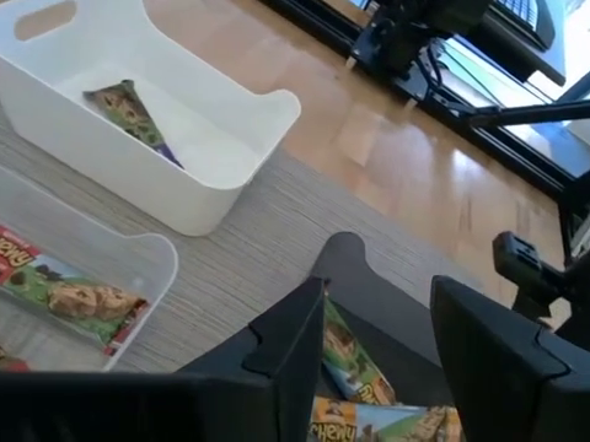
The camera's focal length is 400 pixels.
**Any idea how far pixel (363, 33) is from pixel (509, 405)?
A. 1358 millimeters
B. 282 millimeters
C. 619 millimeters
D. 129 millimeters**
C

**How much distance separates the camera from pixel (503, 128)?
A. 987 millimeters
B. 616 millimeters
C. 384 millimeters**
B

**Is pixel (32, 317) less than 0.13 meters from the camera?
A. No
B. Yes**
A

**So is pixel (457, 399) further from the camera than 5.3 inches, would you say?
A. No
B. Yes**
A

